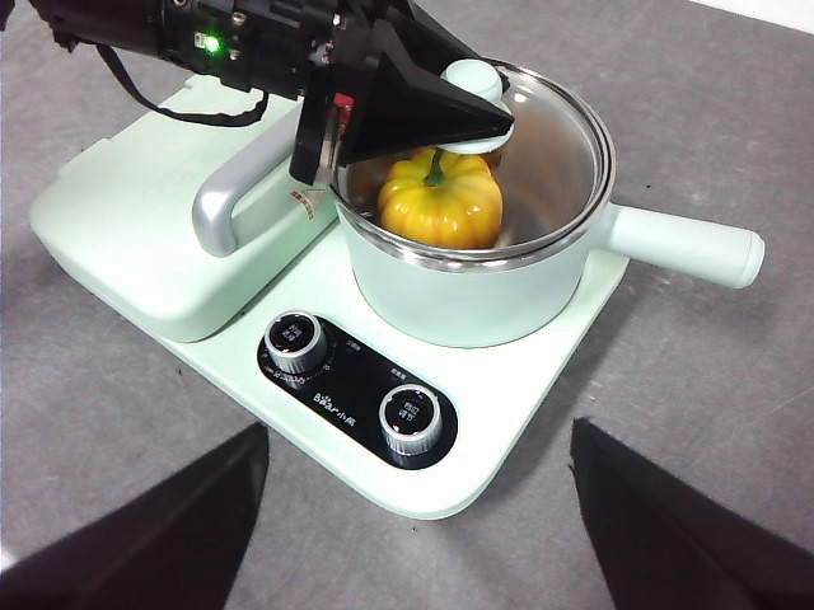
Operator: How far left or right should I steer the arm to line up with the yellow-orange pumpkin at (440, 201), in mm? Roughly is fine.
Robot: About 14 mm to the right, I think.
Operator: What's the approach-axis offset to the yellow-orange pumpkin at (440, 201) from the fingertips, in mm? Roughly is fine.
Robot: It's 243 mm.
